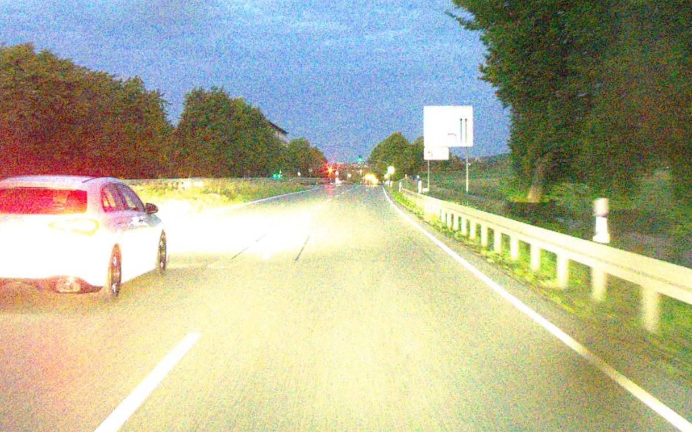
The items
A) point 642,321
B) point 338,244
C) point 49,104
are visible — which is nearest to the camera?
point 642,321

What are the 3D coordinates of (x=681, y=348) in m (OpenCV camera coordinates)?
(3.17, 1.20, 8.67)

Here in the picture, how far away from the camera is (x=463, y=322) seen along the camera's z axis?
953cm

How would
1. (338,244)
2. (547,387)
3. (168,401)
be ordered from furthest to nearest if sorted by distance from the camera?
(338,244) > (547,387) > (168,401)

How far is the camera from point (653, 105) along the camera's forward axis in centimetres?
1510

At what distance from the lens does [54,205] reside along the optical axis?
9.17 meters

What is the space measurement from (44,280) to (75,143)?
203 ft

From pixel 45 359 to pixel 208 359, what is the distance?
1.29 m

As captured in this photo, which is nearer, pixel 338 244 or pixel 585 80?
pixel 338 244

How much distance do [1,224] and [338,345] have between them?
11.7 ft

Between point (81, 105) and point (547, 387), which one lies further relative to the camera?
point (81, 105)

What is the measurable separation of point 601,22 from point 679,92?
6.75 m

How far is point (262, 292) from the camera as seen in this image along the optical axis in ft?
38.4

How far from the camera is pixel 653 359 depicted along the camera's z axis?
25.5ft

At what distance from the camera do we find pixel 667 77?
14920mm

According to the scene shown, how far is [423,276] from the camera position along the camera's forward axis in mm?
13684

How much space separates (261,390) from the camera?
6621 mm

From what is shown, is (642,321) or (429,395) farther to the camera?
(642,321)

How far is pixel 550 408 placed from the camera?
238 inches

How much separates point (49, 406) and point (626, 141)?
1794 cm

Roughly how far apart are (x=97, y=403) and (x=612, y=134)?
17799mm

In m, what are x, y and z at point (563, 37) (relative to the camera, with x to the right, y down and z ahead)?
(6.15, -4.81, 25.71)

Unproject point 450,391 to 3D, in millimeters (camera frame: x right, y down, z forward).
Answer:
(744, 1189, 6560)
